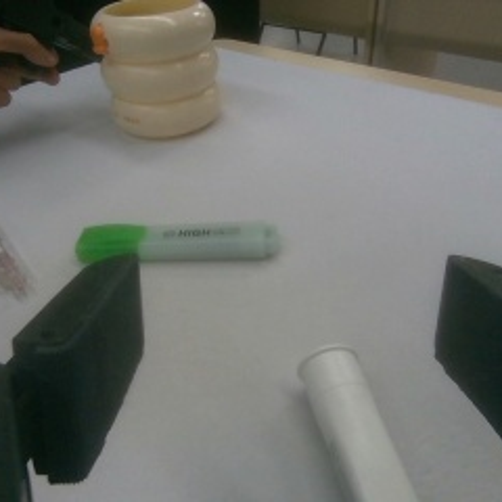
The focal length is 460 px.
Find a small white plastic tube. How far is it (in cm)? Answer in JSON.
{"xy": [373, 480], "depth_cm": 14.8}
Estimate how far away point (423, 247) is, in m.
0.272
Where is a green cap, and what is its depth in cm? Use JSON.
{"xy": [105, 241], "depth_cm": 27.3}
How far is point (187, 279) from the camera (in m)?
0.262
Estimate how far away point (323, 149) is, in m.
0.374
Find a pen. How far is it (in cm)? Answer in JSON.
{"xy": [208, 241], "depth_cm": 26.9}
